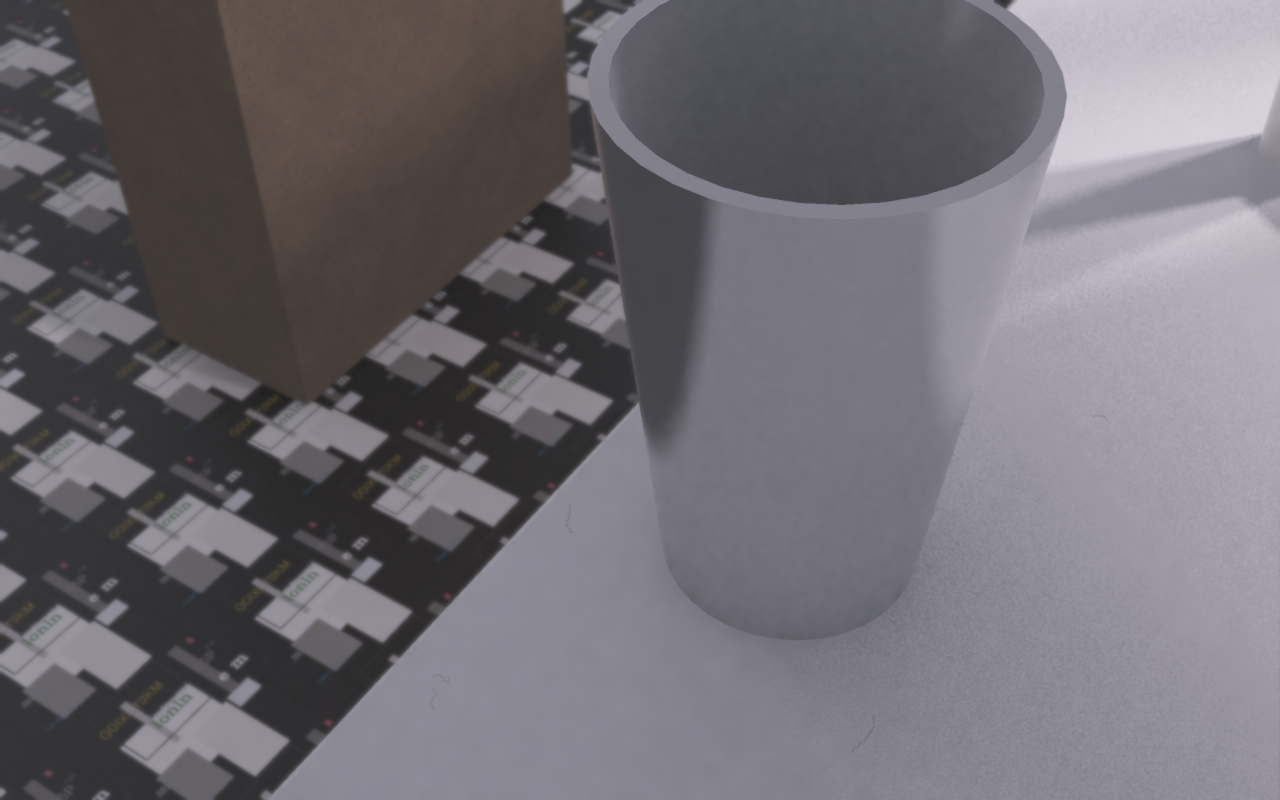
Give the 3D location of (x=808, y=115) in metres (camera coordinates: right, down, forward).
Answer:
(0.028, -0.047, 0.257)

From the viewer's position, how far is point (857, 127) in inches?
10.11

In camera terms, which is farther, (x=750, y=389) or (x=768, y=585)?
(x=768, y=585)

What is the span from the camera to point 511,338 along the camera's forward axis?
5.724 ft

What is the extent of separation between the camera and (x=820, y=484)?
0.779ft

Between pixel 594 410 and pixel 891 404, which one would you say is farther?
pixel 594 410

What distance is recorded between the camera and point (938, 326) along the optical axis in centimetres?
21.6

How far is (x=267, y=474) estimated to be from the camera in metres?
1.599

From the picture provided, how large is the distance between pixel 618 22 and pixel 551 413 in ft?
4.693

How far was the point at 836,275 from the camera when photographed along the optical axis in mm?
204

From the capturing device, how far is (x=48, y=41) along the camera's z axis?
222.0 centimetres

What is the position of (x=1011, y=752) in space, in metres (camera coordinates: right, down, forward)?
(0.060, 0.057, 0.254)

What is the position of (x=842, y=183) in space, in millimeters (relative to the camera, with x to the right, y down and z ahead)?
(34, -36, 264)

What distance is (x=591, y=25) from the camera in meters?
2.228

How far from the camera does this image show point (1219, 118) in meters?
0.384

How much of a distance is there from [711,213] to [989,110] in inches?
2.34

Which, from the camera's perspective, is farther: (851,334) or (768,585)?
(768,585)

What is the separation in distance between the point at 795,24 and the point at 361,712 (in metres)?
0.133

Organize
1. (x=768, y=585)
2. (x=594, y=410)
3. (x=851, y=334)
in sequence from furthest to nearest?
(x=594, y=410), (x=768, y=585), (x=851, y=334)

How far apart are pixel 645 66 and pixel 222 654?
4.230 ft

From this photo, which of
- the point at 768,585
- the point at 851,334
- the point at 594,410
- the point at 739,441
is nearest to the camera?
the point at 851,334

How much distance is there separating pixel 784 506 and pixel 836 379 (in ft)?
0.100

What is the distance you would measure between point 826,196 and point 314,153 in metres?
1.318
